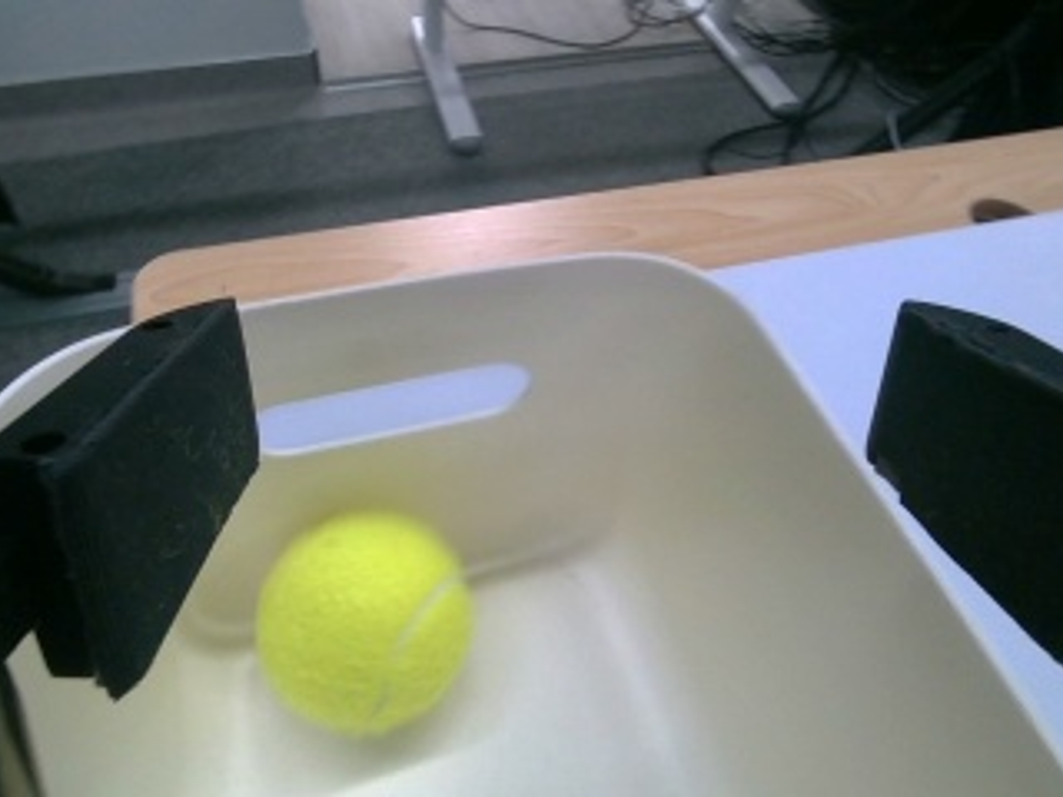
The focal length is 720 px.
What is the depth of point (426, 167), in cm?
152.2
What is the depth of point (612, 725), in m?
0.25
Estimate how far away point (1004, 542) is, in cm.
7.6
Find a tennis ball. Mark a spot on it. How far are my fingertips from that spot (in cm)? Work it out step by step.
Where the fingertips would meet: at (549, 367), depth: about 10.8 cm
Tennis ball: at (363, 619), depth: about 21.6 cm
Forward = object depth - fingertip depth = 21.6 - 10.8 = 10.8 cm
Right of the fingertips: about -5.1 cm
Down from the fingertips: about 7.1 cm
Straight-line distance = sqrt(forward^2 + right^2 + down^2) = sqrt(10.8^2 + (-5.1)^2 + 7.1^2) = 13.9 cm
